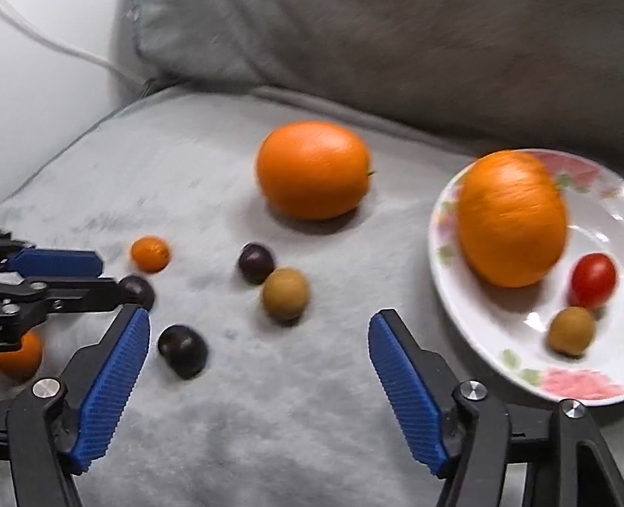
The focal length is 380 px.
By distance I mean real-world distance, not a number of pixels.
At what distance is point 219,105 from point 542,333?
367mm

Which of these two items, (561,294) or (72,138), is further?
(72,138)

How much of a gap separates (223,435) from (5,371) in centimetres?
14.6

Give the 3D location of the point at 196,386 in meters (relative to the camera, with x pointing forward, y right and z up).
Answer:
(0.183, -0.057, -0.070)

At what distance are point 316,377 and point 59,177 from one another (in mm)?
339

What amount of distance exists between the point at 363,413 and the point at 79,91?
45.2cm

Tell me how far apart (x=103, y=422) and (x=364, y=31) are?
0.954 ft

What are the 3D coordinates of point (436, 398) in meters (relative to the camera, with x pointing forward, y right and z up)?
(0.079, 0.029, -0.033)

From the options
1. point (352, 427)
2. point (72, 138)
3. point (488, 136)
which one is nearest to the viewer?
point (352, 427)

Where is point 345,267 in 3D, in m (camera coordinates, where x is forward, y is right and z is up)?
(0.226, 0.020, -0.008)

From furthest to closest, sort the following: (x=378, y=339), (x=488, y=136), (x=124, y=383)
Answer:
(x=488, y=136) > (x=378, y=339) > (x=124, y=383)

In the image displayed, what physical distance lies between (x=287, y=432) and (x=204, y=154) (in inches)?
9.81

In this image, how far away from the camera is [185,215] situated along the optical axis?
27.3 cm

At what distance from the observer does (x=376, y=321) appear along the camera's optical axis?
116 millimetres

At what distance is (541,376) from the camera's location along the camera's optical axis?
14.3 centimetres

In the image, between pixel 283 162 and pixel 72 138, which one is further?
pixel 72 138

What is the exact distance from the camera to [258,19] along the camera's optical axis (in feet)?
1.000

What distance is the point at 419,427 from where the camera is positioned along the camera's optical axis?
0.080m

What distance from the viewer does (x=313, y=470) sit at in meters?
0.151

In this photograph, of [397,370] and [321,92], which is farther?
[321,92]

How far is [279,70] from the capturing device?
0.346 metres

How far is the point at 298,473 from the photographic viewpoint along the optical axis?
0.491 ft

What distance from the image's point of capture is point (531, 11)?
171 millimetres
